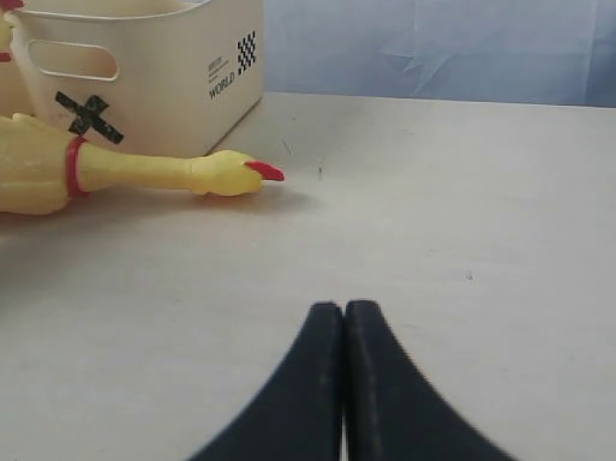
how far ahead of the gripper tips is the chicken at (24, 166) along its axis 32.9 centimetres.
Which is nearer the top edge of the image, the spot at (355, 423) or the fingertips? The fingertips.
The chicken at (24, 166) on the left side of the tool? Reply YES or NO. YES.
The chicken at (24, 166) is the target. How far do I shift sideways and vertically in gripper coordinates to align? Left by 23.7 centimetres / down by 7.1 centimetres.
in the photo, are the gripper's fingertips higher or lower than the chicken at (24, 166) Lower.
